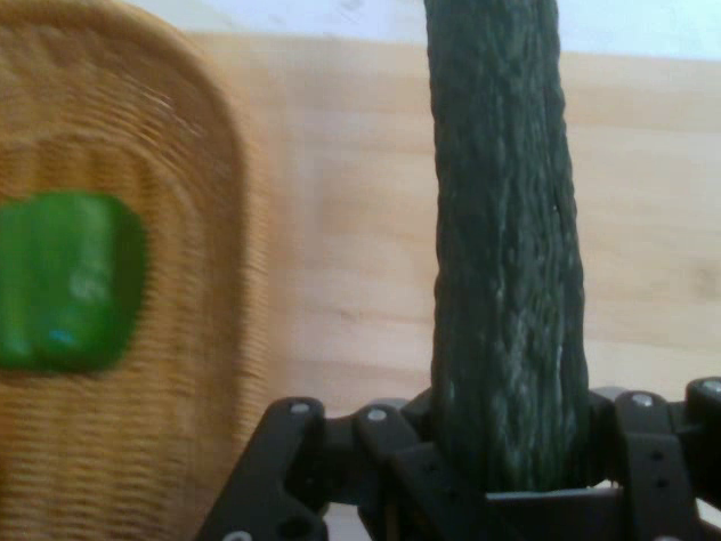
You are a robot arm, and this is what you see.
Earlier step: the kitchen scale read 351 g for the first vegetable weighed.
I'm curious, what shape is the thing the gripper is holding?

It is long and roughly cylindrical.

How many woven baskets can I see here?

Just one

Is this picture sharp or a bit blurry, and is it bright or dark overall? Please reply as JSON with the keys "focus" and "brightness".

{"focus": "a bit blurry", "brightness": "bright"}

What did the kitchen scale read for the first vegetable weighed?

The kitchen scale read 351 g.

is the basket at column 165, row 224 nearer to camera compared to the cucumber at column 504, row 247
Format: JSON

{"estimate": false}

